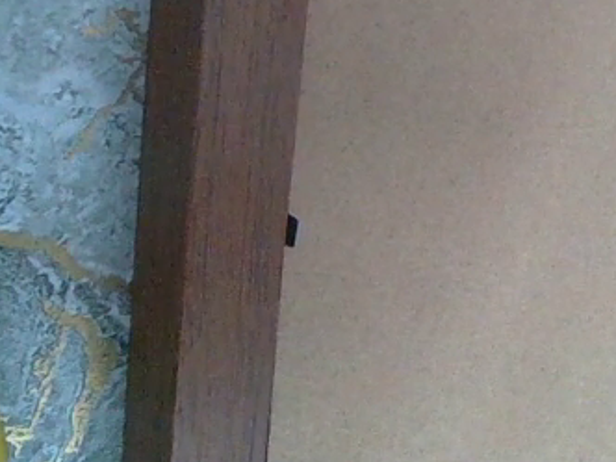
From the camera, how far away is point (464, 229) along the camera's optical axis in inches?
5.82

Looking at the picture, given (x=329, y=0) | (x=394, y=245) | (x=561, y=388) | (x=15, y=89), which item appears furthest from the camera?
(x=561, y=388)

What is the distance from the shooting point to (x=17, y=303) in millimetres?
97

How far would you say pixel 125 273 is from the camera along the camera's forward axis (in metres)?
0.105

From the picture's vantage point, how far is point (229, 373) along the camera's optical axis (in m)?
0.106

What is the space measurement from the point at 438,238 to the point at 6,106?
85 mm

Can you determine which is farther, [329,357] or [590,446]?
[590,446]

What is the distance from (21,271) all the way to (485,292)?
0.096 meters

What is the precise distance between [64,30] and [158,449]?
0.188 feet

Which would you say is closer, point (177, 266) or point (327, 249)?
point (177, 266)

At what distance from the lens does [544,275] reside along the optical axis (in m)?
0.168

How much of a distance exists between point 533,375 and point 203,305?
104 millimetres

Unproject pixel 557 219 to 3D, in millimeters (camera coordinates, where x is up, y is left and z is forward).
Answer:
(3, -58, 166)

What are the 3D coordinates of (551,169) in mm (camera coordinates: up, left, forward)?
(14, -55, 161)

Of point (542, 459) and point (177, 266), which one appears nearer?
point (177, 266)

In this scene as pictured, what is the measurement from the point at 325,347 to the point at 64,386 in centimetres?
4.6

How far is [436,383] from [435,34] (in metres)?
0.072

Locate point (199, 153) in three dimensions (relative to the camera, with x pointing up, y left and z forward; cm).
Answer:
(1.0, 1.4, 9.3)

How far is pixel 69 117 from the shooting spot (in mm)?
94

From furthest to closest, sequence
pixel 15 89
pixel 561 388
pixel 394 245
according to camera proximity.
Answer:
pixel 561 388 > pixel 394 245 > pixel 15 89

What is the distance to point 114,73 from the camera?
9.6 centimetres

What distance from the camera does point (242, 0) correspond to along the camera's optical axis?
9.4 centimetres

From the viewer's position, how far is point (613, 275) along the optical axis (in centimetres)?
18.5
